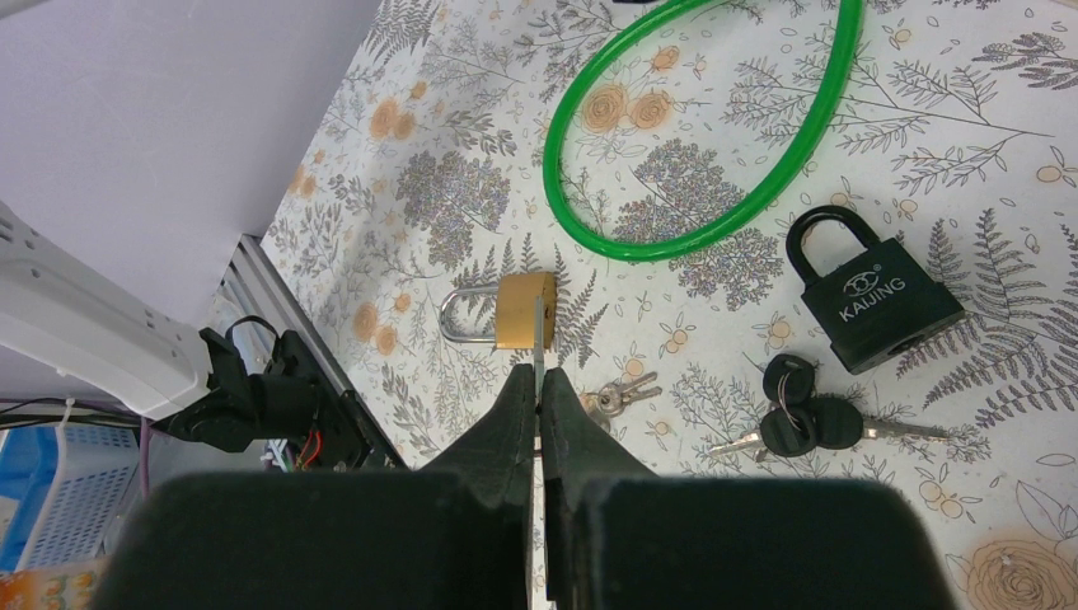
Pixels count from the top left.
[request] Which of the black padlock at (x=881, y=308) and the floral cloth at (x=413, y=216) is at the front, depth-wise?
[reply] The black padlock
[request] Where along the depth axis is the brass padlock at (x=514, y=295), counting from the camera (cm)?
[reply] 41.3 centimetres
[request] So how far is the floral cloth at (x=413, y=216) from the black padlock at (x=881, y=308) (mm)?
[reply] 399 millimetres
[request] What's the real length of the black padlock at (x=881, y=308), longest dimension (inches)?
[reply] 3.4 inches
